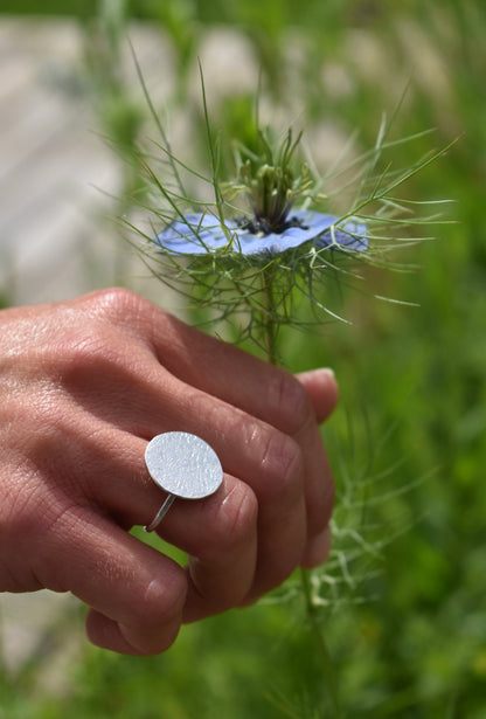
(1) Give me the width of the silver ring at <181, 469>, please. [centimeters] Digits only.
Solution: 1.8
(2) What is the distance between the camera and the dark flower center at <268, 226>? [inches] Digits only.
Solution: 12.2
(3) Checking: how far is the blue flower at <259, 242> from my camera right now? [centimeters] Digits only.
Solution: 29.7
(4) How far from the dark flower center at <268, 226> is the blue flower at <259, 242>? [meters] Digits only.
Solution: 0.014
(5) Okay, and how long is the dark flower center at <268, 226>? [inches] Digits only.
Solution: 0.7
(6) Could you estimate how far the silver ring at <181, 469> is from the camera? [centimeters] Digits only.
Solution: 28.1
